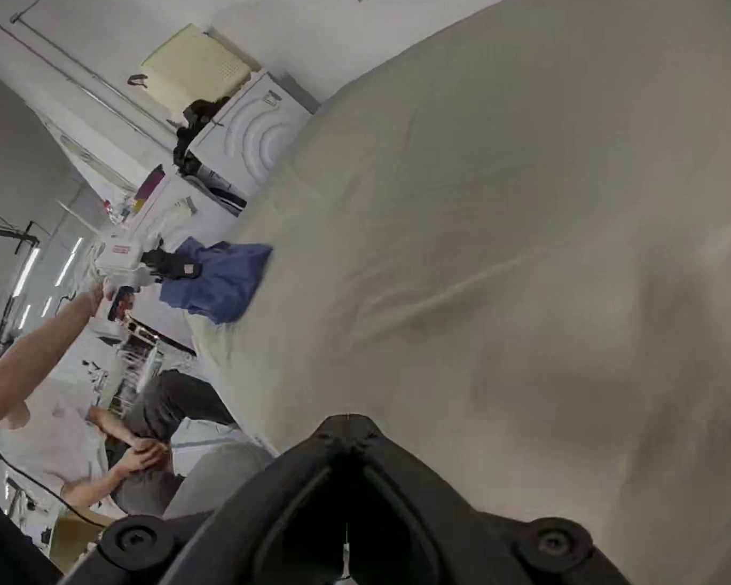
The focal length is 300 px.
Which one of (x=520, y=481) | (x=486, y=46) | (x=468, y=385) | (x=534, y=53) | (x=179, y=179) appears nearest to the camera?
(x=520, y=481)

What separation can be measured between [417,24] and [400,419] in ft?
4.00

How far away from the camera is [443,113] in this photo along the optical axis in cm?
36.6

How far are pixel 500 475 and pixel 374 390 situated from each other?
115mm

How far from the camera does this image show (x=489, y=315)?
0.612 ft

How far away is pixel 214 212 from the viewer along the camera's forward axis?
1086 millimetres

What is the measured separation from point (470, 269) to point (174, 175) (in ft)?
3.90

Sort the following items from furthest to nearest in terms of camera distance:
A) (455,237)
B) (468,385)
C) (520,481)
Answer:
(455,237), (468,385), (520,481)

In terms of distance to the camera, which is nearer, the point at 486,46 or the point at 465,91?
the point at 465,91

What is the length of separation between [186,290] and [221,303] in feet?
0.32

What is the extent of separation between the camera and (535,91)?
25.4 cm

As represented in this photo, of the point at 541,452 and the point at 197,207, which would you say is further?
the point at 197,207

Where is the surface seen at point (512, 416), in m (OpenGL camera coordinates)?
(0.081, -0.068, -0.146)

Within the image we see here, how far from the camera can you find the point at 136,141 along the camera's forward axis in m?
1.47

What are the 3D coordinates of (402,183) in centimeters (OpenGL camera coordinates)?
(4.5, 12.8, -34.2)

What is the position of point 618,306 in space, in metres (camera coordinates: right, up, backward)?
(0.137, -0.008, -0.128)

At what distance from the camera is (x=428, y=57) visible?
1.934ft

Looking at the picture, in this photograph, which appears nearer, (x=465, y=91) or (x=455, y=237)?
(x=455, y=237)

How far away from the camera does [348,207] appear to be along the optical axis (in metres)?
0.41

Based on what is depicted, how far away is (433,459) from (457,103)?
0.42 metres

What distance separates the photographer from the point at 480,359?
0.580 ft

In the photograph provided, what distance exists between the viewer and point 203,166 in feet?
3.50

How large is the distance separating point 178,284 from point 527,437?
60.2 centimetres
